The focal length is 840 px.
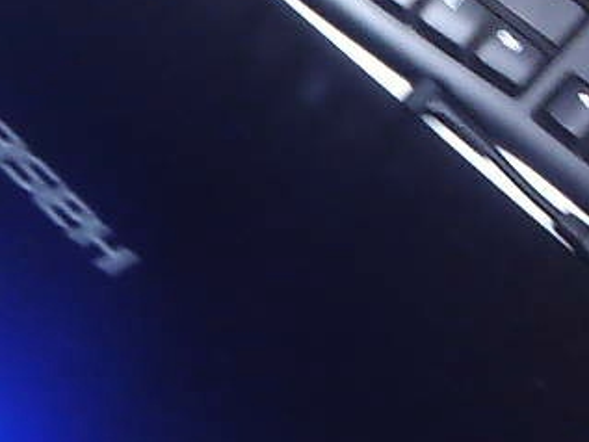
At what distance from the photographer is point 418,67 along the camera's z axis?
0.30 meters

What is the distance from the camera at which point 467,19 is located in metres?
0.30

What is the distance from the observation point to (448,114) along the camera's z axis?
300 millimetres

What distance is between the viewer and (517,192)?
29.7 cm

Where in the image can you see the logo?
(30, 179)

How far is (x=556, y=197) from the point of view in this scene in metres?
0.30

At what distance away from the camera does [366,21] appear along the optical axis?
1.002ft

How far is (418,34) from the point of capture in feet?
0.99
